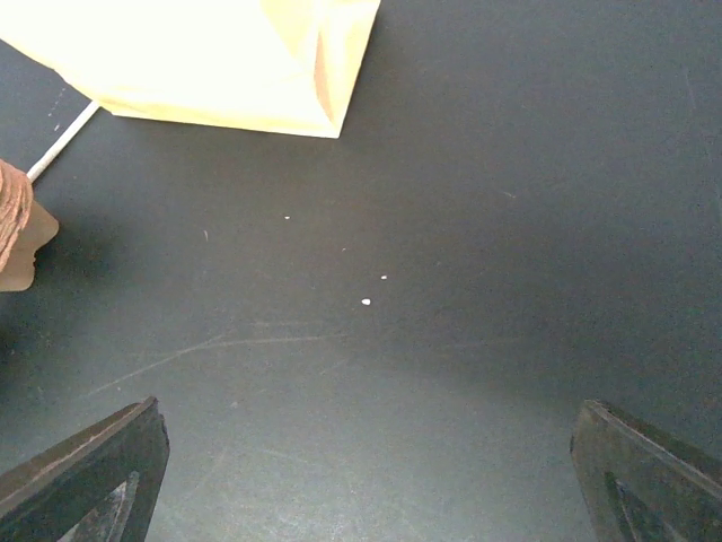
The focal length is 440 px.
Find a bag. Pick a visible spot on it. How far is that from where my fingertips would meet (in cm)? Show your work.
Where the fingertips would meet: at (369, 426), depth: about 9.6 cm
Bag: at (226, 57), depth: about 23.7 cm
Ahead = object depth - fingertip depth = 23.7 - 9.6 = 14.1 cm
Right of the fingertips: about -7.3 cm
Down from the fingertips: about -15.0 cm
Distance = sqrt(ahead^2 + right^2 + down^2) = sqrt(14.1^2 + (-7.3)^2 + (-15.0)^2) = 21.8 cm
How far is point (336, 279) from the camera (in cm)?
26.4
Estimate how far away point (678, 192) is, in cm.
22.3
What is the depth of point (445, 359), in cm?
23.3
